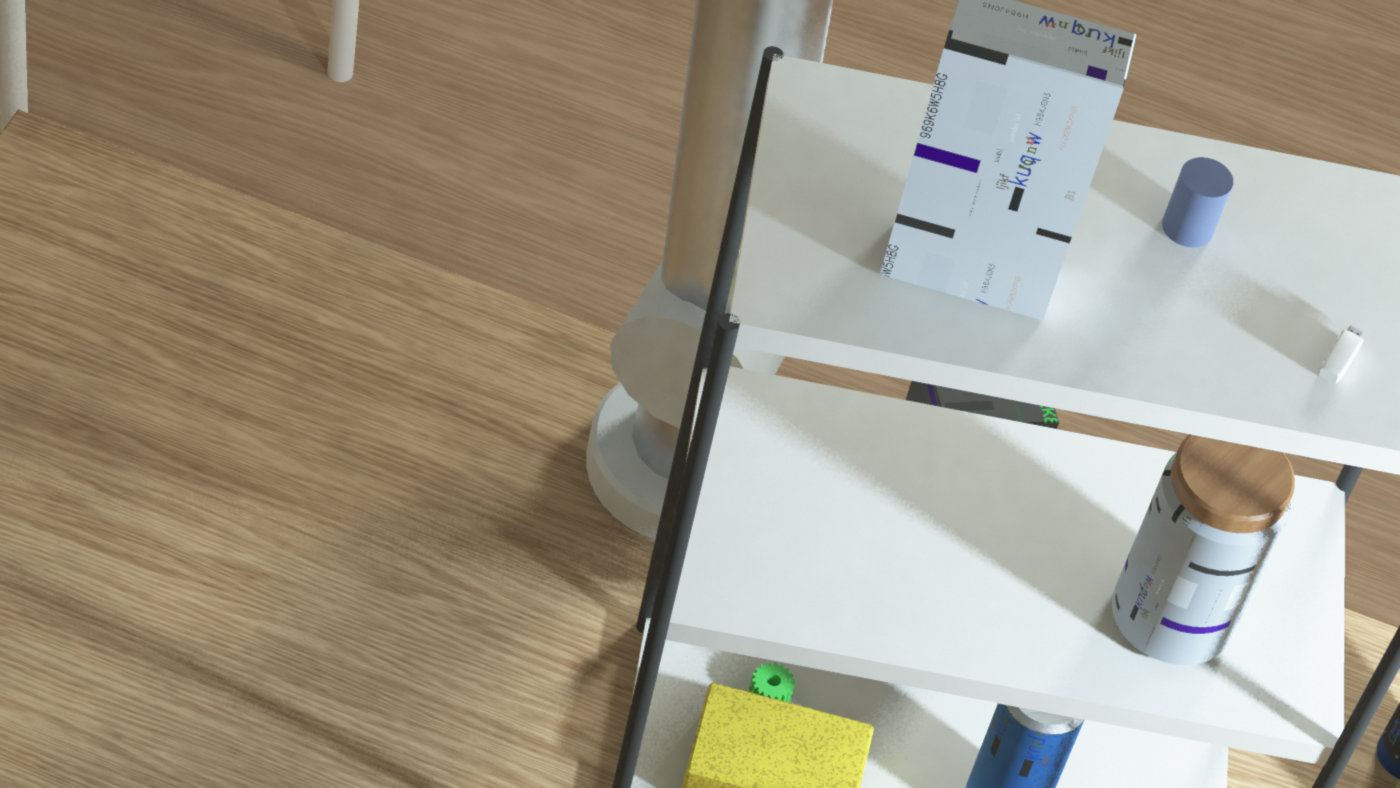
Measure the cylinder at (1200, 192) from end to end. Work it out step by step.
True size ≈ 4.7 cm
Opposite edges: (1180, 244), (1213, 160)
Size in the image = sqrt((1213 - 1180)^2 + (244 - 160)^2) = 90 px
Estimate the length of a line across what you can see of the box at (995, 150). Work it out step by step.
True size ≈ 8.5 cm
Opposite edges: (921, 130), (1091, 177)
Size in the image = sqrt((1091 - 921)^2 + (177 - 130)^2) = 176 px
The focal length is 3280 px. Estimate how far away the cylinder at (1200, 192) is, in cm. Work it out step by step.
Distance from the camera = focal length * true size / size in the image = 3280 * 4.7 / 90 = 171.3 cm
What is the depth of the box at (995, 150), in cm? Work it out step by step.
Distance from the camera = focal length * true size / size in the image = 3280 * 8.5 / 176 = 158.4 cm
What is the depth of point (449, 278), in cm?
233.8
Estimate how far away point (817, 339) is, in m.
1.635
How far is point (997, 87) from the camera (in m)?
1.550
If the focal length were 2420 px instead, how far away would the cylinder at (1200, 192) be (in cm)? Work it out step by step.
Distance from the camera = focal length * true size / size in the image = 2420 * 4.7 / 90 = 126.4 cm
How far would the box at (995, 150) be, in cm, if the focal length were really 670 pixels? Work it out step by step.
Distance from the camera = focal length * true size / size in the image = 670 * 8.5 / 176 = 32.4 cm
